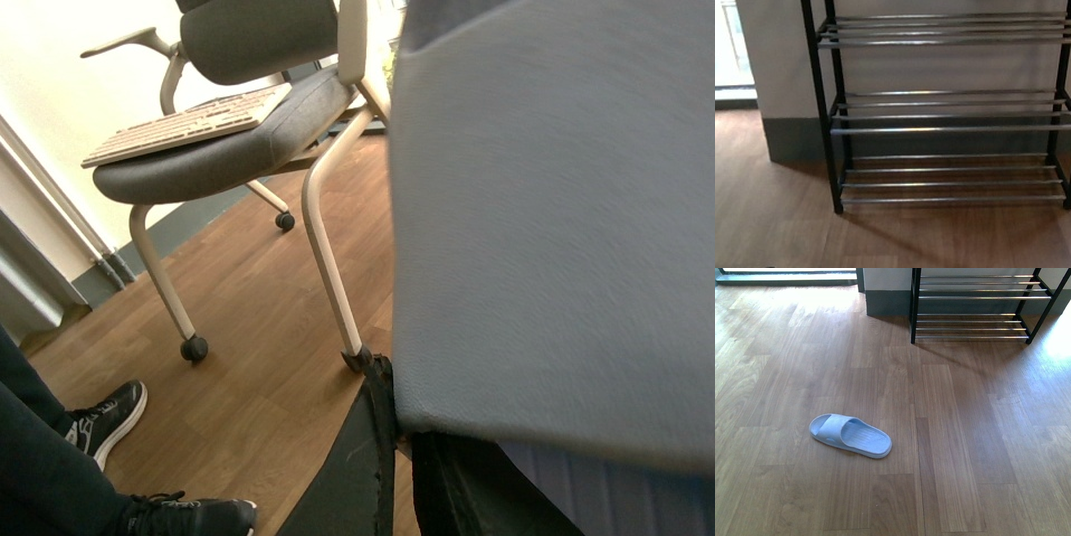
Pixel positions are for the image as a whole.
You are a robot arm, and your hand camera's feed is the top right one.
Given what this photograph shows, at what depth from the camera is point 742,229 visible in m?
0.959

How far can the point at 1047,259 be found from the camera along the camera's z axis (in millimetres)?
828

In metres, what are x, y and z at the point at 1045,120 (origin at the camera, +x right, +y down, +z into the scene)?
(0.384, -0.033, 1.120)

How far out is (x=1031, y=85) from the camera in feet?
3.562

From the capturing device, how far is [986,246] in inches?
34.27

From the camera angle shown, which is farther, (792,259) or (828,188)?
(828,188)

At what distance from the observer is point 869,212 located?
0.996 metres

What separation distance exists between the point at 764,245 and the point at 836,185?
19.7cm

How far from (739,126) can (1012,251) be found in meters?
0.939

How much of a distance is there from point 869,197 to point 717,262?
34.6cm

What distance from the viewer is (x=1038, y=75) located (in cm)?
107.3

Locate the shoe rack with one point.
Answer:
(953,108)

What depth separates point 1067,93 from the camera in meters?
1.062

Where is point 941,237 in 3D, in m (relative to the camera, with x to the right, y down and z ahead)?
(0.098, 0.212, 0.904)

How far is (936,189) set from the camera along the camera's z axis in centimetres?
105.3

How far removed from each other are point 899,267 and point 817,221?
0.749 ft
